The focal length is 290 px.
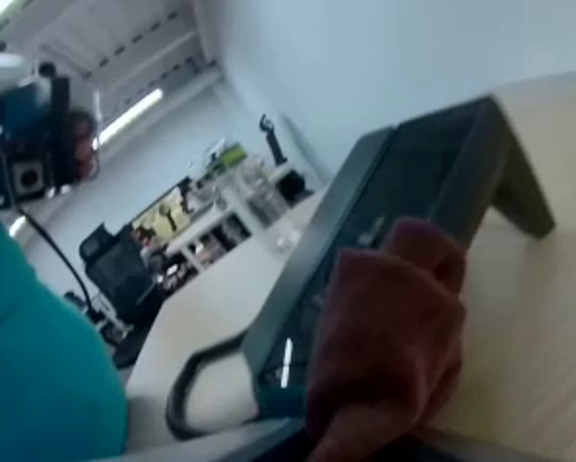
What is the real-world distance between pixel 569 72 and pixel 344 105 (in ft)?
4.444

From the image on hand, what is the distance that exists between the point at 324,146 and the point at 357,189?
244.9 centimetres

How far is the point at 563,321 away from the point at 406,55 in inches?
44.82

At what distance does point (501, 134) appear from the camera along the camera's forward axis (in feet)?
0.356

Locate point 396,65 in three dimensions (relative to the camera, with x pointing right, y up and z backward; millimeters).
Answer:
(394, 657, -1041)

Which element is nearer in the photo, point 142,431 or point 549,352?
point 549,352

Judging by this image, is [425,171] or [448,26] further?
[448,26]

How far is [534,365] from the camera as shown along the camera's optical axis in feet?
0.292

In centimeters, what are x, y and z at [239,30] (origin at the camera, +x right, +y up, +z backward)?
(-47.8, 181.9, -250.2)

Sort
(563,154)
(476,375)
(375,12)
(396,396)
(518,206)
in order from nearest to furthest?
1. (396,396)
2. (476,375)
3. (518,206)
4. (563,154)
5. (375,12)

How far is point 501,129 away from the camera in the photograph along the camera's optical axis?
0.109 metres

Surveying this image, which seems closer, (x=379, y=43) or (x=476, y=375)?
(x=476, y=375)

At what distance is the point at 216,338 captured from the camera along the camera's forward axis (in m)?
0.312

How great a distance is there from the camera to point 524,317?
0.112m

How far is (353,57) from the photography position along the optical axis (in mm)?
1280

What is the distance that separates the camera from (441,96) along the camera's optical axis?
92.2cm

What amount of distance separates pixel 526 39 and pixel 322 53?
3.889 feet

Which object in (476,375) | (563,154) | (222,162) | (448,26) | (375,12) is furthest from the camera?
(375,12)

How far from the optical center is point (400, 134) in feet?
0.512

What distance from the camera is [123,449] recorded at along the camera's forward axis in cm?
23.2

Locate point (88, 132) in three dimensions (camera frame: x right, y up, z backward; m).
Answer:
(-0.172, 0.088, -0.235)

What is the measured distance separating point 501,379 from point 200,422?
211 mm

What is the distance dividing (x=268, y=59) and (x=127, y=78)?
2.306 metres
